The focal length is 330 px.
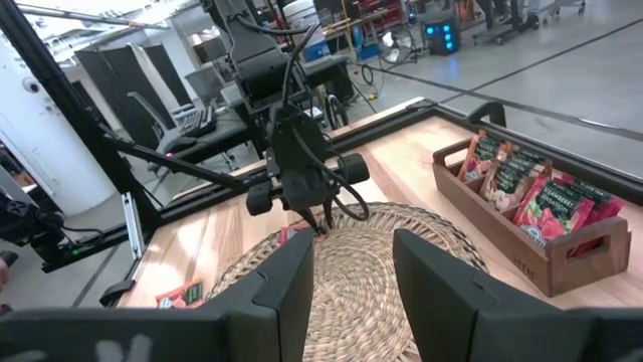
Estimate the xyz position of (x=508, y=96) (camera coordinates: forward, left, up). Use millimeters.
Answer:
(2872, -1647, 766)

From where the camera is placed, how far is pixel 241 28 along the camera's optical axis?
0.44 m

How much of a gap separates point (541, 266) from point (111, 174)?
777 mm

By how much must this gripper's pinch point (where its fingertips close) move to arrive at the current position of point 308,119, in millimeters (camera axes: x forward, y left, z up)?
(262, 26, 90)

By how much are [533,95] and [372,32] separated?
10.403 feet

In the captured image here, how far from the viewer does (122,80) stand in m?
3.24

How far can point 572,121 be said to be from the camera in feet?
7.21

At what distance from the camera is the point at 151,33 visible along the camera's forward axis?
3.93 metres

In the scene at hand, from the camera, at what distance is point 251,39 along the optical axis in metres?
0.43

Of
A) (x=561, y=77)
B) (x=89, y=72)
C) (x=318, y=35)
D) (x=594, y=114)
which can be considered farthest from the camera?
(x=89, y=72)

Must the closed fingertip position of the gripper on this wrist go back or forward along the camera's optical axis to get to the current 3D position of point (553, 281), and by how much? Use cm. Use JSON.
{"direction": "forward", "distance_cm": 19.2}

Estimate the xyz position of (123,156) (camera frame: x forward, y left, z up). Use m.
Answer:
(0.703, 0.433, 0.057)

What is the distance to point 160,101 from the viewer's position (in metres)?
3.27

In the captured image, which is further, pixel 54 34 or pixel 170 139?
pixel 54 34

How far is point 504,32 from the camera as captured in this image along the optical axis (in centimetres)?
441.8

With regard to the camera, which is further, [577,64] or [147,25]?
[147,25]

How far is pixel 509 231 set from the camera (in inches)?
13.58

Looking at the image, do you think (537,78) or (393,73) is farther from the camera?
(393,73)

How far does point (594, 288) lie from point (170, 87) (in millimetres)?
3779

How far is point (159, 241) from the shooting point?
70.5 centimetres

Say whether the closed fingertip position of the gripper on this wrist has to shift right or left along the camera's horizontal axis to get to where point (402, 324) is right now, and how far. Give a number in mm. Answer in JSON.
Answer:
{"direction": "right", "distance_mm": 71}

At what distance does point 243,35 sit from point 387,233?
1.100 feet

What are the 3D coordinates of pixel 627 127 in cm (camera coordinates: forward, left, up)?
(192.3, -181.0, 32.9)

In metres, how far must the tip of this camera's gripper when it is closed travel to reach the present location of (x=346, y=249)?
0.37

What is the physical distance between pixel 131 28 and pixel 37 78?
13.258 feet

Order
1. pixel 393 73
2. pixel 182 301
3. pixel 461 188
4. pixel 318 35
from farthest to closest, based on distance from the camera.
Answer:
pixel 393 73 > pixel 318 35 > pixel 182 301 > pixel 461 188

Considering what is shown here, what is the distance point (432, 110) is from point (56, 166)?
4179mm
